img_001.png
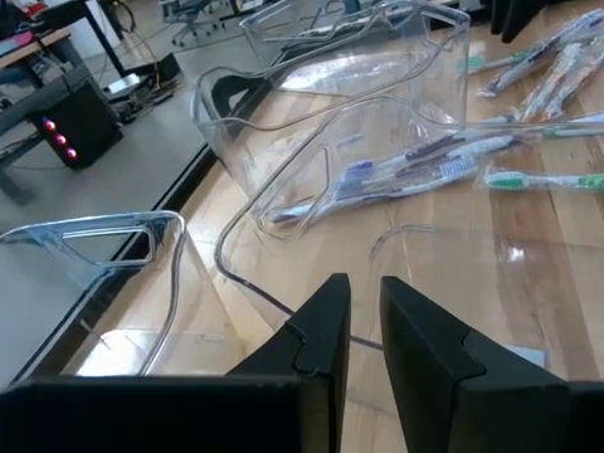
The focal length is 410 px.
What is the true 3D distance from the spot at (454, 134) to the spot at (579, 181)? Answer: 4.7 inches.
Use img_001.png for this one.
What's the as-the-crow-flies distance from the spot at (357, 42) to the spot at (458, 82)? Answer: 10.3 inches.
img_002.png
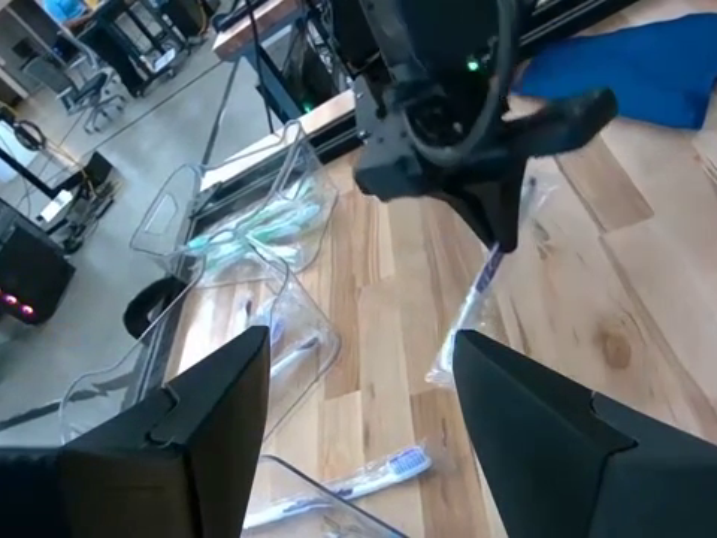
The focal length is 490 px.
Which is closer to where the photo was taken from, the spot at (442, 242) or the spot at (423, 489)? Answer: The spot at (423, 489).
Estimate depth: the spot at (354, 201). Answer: 24.2 inches.
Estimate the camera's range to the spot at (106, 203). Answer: 153.8 inches.
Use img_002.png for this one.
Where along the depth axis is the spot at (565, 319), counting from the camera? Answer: 14.8 inches.
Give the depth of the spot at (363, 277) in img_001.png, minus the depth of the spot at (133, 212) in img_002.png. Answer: -125.5 inches.
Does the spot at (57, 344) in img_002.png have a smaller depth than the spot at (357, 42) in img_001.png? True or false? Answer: False.
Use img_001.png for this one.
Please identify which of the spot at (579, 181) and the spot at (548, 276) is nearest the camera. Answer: The spot at (548, 276).
